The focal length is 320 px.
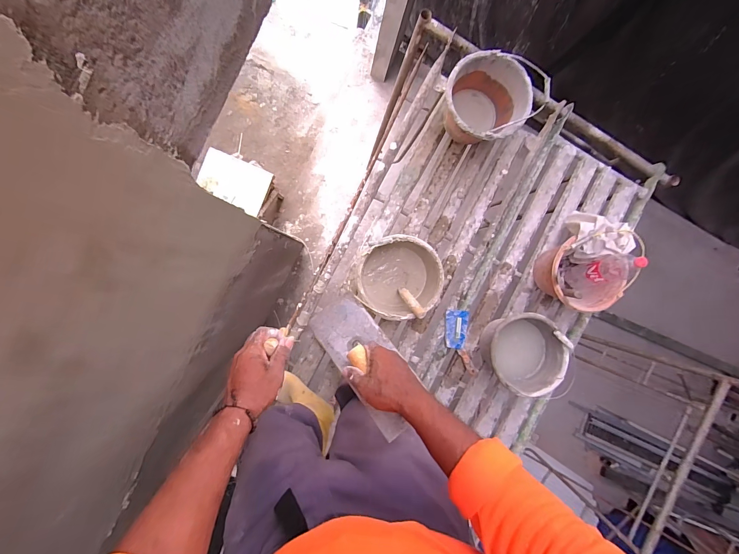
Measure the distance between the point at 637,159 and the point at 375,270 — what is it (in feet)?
3.918

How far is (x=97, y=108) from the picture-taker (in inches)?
13.12

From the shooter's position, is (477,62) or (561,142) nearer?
(477,62)

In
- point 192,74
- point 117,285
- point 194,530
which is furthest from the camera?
point 117,285

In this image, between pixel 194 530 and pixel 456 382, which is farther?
pixel 456 382

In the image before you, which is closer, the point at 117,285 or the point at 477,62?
the point at 117,285

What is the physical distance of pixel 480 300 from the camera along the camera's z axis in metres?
1.280

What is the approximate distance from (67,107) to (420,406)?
1.577 ft

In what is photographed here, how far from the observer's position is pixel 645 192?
1353mm

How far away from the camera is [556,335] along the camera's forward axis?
1.101 m

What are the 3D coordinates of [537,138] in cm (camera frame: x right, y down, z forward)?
(66.7, -55.0, 129.0)

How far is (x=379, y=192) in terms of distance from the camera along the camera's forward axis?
121.4 centimetres

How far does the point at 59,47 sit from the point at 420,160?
1.077 meters

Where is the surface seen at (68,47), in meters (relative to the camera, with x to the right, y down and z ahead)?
(-0.259, -0.198, 0.279)

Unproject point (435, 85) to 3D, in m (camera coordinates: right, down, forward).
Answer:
(0.253, -0.734, 1.244)

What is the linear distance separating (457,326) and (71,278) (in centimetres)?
110.0

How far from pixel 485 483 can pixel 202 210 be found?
66.8cm

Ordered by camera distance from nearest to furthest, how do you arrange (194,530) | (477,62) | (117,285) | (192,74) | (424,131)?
(194,530) → (192,74) → (117,285) → (477,62) → (424,131)

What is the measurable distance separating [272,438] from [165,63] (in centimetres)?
66.6

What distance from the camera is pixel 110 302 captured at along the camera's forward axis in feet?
1.682

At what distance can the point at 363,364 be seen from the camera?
49.8 cm

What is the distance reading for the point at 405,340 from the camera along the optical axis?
1.243m

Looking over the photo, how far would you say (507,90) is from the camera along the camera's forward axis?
112.6cm
